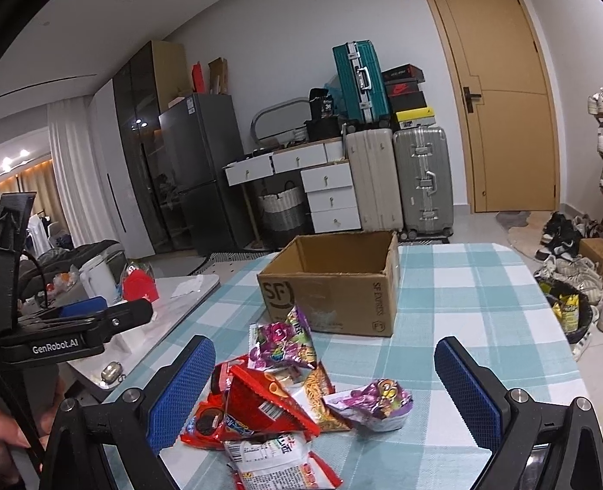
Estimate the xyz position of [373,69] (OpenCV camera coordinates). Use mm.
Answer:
(517, -1365, 1680)

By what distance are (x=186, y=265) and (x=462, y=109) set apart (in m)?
3.12

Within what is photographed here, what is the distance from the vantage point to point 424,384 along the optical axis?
0.28 m

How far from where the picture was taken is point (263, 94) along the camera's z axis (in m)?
2.36

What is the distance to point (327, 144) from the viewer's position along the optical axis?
2005mm

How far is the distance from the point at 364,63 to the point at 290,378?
214.1 cm

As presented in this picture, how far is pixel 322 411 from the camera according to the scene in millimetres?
248

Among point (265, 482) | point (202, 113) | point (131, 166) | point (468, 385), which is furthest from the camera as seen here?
point (131, 166)

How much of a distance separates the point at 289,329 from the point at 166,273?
2.79 m

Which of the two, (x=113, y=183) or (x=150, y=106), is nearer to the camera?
(x=150, y=106)

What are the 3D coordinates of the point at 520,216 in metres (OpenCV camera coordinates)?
(1.895, -0.299, 1.751)

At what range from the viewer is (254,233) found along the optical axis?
107.65 inches

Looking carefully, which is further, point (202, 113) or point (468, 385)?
point (202, 113)

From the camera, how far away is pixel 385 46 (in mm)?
1858

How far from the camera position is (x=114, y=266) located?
176.7 cm

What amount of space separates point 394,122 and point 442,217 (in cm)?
82.6

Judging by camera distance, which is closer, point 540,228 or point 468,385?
point 468,385

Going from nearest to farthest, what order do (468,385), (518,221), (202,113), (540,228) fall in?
(468,385), (540,228), (518,221), (202,113)

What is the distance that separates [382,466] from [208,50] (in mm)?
3476

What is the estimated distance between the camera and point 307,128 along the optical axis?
2069 mm

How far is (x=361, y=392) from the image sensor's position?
26.9cm

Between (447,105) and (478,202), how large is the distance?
0.92 m

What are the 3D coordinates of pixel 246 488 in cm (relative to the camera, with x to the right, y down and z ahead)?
(-6.0, 22.9, 17.2)
